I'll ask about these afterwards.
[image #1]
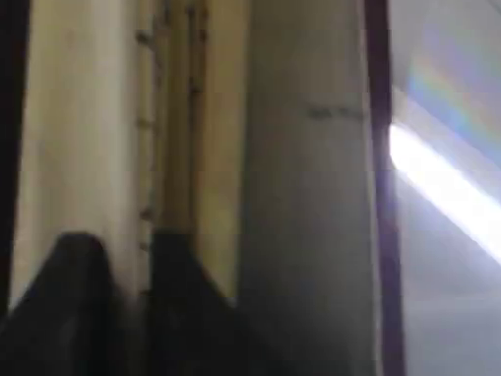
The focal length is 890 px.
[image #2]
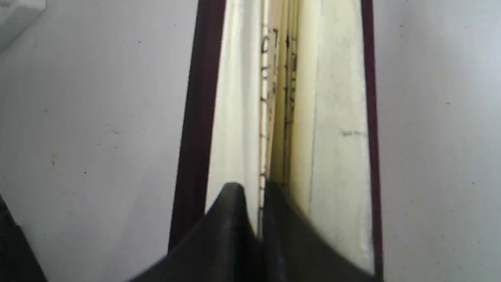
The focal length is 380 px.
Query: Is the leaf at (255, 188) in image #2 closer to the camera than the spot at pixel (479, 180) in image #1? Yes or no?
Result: yes
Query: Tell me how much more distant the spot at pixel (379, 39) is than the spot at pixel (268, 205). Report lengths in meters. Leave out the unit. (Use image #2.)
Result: 0.118
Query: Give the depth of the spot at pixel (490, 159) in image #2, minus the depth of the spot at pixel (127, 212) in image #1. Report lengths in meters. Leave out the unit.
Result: 0.079
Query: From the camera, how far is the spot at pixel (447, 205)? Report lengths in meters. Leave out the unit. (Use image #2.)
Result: 0.202
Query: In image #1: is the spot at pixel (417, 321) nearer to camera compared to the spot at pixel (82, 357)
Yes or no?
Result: no
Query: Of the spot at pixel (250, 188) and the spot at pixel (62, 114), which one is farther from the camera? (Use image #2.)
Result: spot at pixel (62, 114)
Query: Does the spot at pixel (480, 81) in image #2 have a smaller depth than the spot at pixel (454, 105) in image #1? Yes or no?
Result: yes
